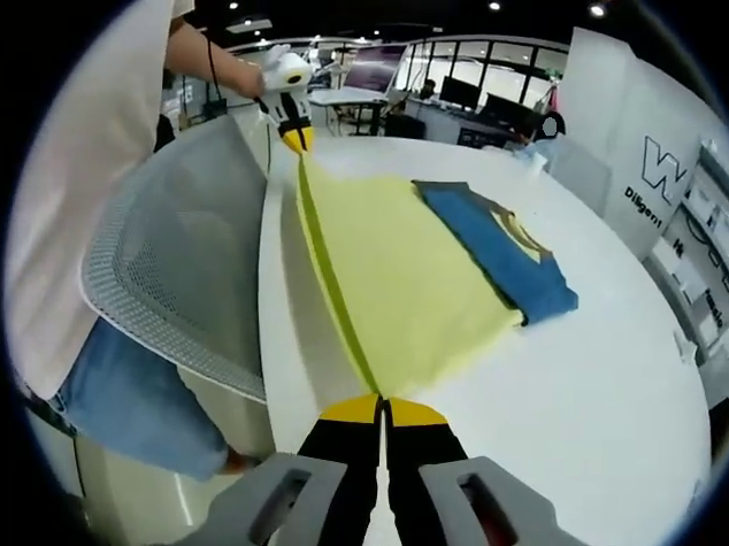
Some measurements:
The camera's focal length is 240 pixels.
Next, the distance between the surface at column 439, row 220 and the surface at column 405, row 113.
Around 2.964 m
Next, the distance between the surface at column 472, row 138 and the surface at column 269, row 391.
Around 2.529 m
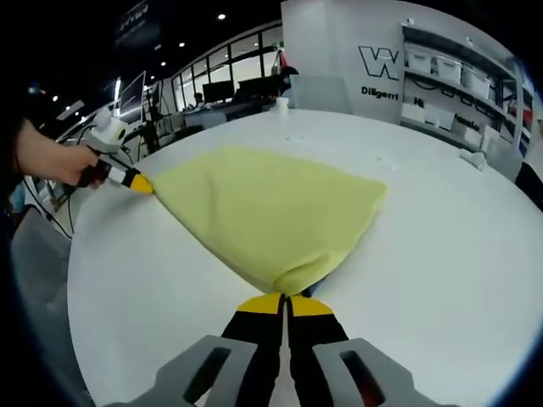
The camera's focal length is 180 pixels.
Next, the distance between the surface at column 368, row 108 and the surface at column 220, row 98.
Around 2.285 m
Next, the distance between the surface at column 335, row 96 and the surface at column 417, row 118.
Around 1.009 m
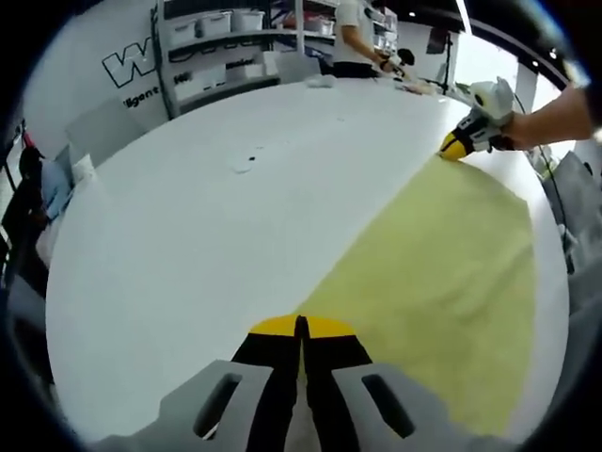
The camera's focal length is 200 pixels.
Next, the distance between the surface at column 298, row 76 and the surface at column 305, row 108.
Around 1.648 m
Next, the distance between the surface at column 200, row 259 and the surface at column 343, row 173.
Around 0.189 m
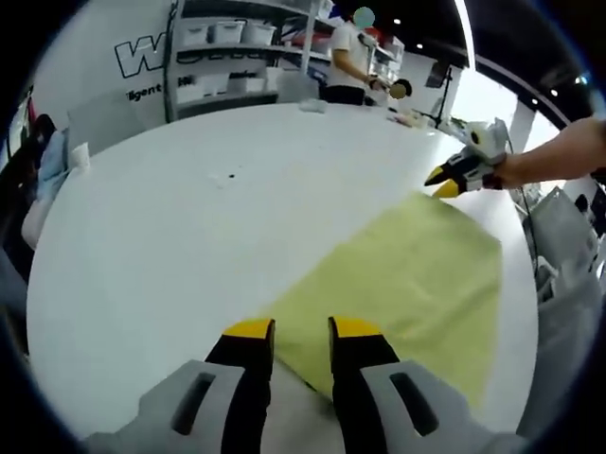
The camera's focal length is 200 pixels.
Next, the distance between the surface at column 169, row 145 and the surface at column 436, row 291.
Around 0.611 m
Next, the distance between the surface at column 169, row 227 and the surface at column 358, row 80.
Around 1.516 m
